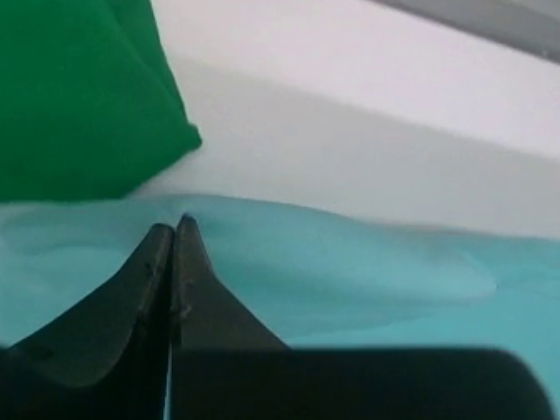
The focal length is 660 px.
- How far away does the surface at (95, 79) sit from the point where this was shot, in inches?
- 11.6 in
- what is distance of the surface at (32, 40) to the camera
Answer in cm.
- 28.2 cm
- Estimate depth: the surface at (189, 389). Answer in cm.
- 3.3 cm
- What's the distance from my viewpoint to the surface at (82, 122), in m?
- 0.295 m
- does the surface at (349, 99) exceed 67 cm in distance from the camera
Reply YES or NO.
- NO
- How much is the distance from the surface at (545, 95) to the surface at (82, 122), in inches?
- 12.2 in
